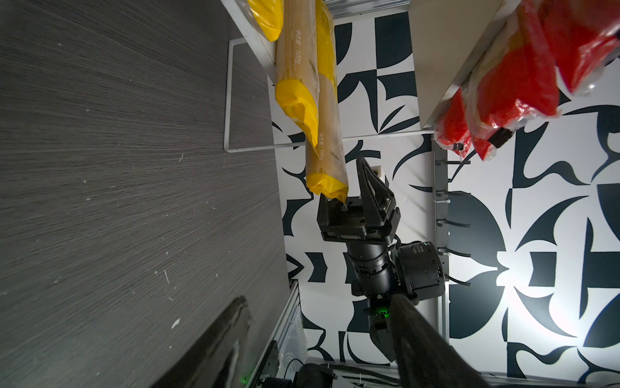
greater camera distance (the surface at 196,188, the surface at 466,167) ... the surface at 466,167
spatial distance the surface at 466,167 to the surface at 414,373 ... 0.637 metres
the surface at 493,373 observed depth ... 0.651 metres
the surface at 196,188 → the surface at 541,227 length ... 0.816 metres
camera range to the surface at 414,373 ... 0.076 metres
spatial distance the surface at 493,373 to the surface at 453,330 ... 0.170 metres
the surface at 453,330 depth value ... 0.652 metres
